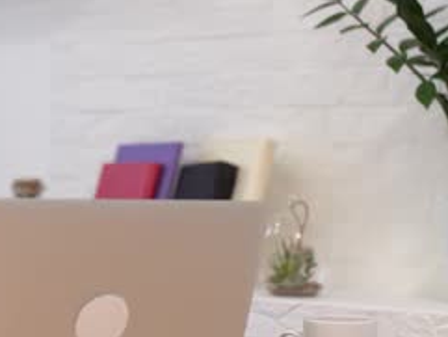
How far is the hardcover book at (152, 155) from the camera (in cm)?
338.5
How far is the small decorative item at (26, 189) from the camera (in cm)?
361.7
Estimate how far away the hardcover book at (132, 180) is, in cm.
339.6
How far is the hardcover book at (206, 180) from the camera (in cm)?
321.1
